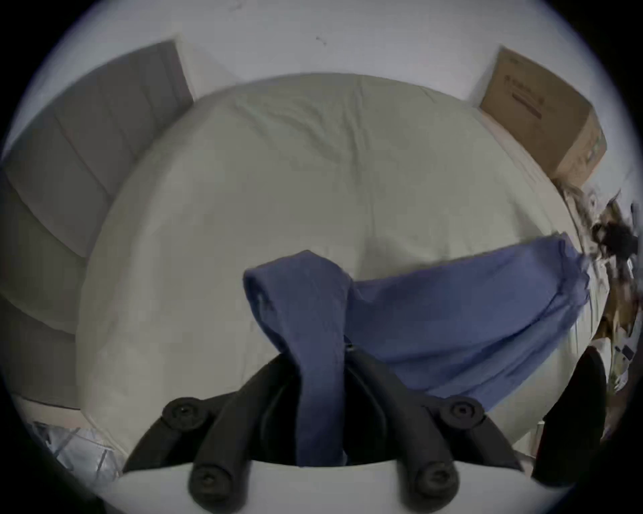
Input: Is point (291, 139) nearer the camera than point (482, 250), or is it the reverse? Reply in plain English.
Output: Should be point (482, 250).
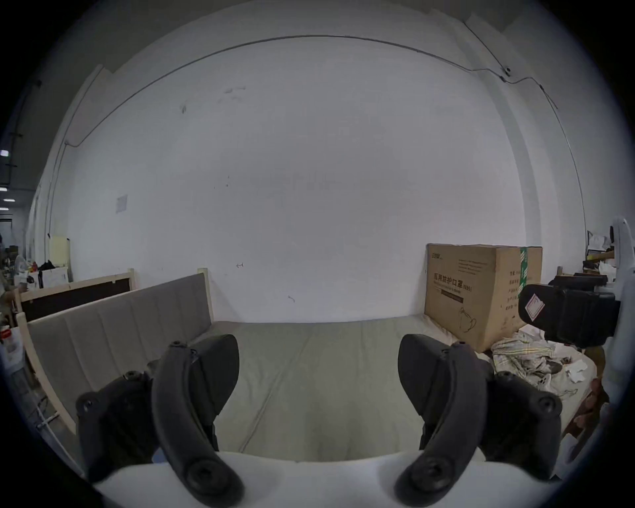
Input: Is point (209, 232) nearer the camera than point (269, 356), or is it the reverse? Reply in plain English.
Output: Should be point (269, 356).
